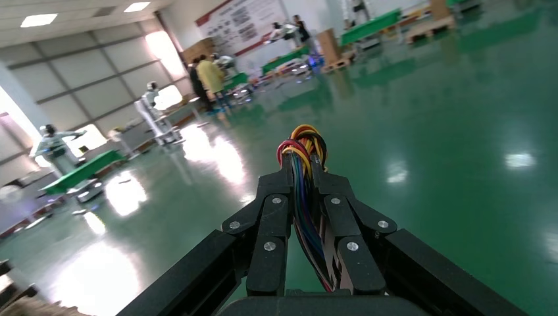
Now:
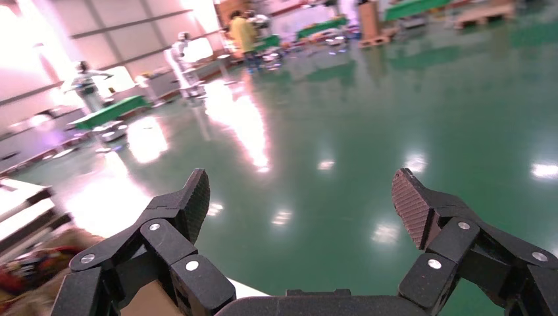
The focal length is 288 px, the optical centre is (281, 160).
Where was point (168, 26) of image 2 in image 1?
[136, 78]
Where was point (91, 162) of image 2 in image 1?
[67, 227]
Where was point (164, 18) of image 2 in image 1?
[131, 72]
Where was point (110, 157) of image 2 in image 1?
[88, 218]
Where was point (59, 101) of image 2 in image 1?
[28, 168]
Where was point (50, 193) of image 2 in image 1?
[9, 268]
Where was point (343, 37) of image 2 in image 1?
[306, 66]
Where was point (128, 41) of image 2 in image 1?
[96, 98]
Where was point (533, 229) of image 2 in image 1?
[521, 218]
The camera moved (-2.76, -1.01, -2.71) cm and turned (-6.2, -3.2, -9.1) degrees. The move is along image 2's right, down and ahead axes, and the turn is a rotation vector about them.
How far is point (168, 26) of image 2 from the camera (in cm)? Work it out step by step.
Match in image 1: (136, 78)
Lens distortion: small
Corrected for the turn = (136, 78) rotated by (6.2, 3.2, 9.1) degrees = (167, 24)
Parallax in y = 24 - 26 = -2 px, too small to triangulate
Estimated depth ≈ 849.1 cm
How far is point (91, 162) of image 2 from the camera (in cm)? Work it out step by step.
Match in image 1: (67, 227)
Lens distortion: small
Corrected for the turn = (67, 227) rotated by (6.2, 3.2, 9.1) degrees = (88, 162)
Parallax in x = 88 - 91 = -3 px, too small to triangulate
Estimated depth ≈ 486.0 cm
